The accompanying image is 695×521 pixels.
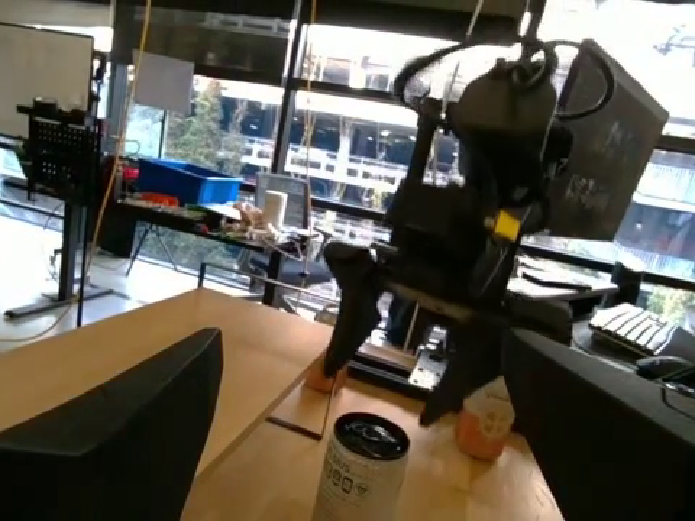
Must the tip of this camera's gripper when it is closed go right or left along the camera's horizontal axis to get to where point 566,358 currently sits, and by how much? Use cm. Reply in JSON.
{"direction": "right", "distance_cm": 3.7}

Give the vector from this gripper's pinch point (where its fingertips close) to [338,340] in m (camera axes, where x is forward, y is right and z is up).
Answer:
(0.224, -0.010, -0.037)

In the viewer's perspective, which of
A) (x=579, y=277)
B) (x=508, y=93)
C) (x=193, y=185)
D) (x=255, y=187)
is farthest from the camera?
(x=255, y=187)

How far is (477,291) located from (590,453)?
239 millimetres

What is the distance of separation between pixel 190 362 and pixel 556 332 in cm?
24.1

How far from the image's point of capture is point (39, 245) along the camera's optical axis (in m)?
3.676

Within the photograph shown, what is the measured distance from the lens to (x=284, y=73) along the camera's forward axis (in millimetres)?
3366

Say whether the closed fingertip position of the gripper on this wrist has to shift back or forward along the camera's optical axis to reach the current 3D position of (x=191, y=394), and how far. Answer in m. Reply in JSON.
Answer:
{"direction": "back", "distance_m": 0.025}

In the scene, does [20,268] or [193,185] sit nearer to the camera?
[193,185]

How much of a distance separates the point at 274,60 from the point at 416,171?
8.331ft

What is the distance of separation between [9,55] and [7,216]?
1.414 m

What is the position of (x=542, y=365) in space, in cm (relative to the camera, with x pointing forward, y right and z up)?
(9.2, 3.7, -2.0)

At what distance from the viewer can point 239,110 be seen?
3.464 meters

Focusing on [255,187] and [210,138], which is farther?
[210,138]

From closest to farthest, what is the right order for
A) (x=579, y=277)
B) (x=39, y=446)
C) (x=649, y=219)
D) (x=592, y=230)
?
1. (x=39, y=446)
2. (x=592, y=230)
3. (x=579, y=277)
4. (x=649, y=219)

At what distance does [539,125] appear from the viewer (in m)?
0.297

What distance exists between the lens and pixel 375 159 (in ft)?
10.982

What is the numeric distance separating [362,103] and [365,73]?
0.199m

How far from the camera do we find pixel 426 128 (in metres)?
1.226

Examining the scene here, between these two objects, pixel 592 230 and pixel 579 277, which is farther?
pixel 579 277

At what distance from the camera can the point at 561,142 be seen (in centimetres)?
36.4

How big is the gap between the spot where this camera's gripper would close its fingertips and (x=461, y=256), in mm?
221

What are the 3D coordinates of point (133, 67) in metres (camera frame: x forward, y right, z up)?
(3.095, -1.454, 1.316)

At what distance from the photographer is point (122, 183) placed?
2.496m

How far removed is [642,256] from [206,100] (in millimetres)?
3352

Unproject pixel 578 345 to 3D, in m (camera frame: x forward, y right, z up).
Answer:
(0.989, 0.472, -0.174)

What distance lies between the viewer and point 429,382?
30.04 inches
